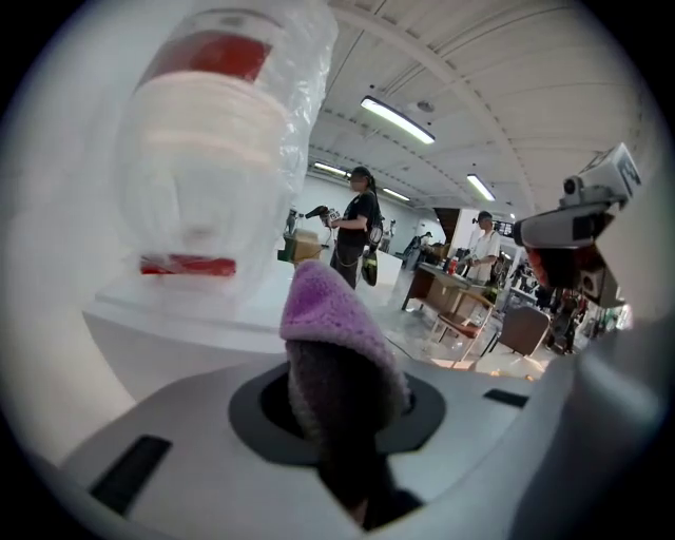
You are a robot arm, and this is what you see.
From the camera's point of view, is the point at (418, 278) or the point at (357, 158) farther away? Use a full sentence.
Comparing the point at (357, 158) with the point at (418, 278), the object at greater depth is the point at (357, 158).
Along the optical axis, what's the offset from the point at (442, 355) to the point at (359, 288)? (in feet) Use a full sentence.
The difference in camera distance, the point at (359, 288) minus the point at (442, 355), is 4.4 ft.
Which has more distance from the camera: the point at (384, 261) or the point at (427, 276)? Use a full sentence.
Of the point at (427, 276) and the point at (384, 261), the one farther from the camera is the point at (384, 261).
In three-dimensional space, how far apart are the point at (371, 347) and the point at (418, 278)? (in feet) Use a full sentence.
From the point at (371, 347) to the point at (418, 278) it is 7.4 ft.
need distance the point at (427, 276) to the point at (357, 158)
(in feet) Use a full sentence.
A string stretched from the point at (427, 276) to the point at (357, 158) would measure 10.9 ft.
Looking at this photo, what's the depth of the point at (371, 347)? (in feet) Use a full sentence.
From the lens, the point at (371, 347) is about 0.2 ft away.
